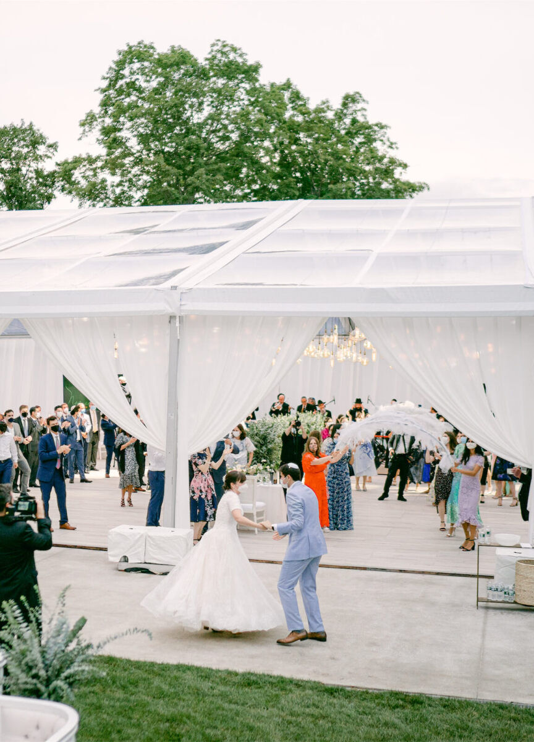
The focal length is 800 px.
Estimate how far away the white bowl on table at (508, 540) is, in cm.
853.9
